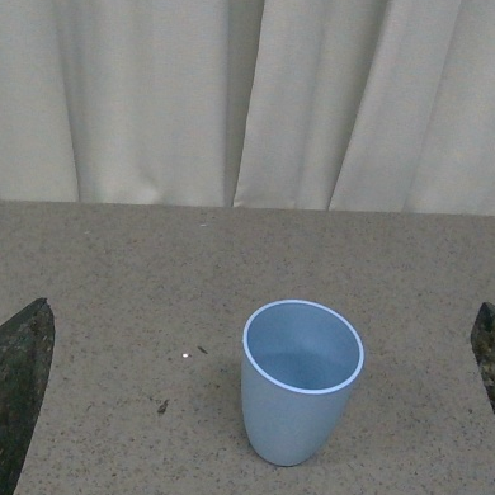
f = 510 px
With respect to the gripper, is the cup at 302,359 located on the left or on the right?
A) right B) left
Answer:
A
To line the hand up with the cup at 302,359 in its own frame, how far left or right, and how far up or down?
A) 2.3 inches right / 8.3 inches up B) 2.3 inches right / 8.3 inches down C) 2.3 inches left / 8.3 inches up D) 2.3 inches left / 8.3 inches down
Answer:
B
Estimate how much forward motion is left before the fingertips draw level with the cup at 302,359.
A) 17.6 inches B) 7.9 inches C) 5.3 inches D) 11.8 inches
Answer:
B
